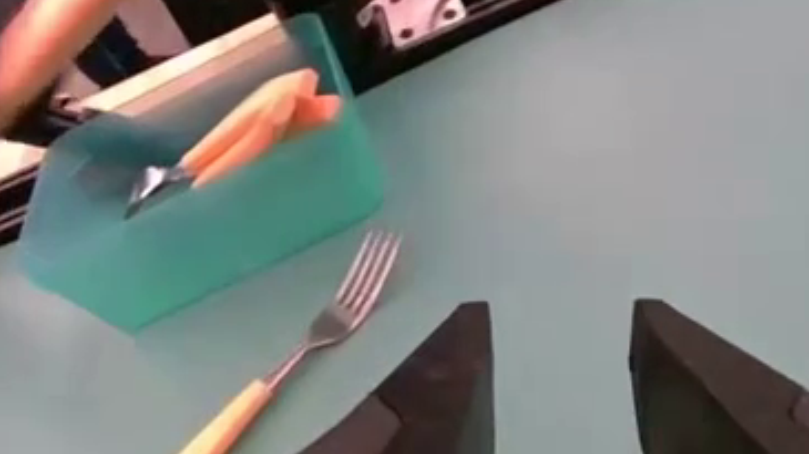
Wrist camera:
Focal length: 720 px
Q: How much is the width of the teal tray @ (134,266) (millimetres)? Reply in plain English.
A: Approximately 189 millimetres.
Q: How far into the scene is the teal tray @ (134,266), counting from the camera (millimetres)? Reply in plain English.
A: About 373 millimetres.
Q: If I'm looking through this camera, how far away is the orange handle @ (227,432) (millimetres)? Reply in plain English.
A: 307 millimetres from the camera.
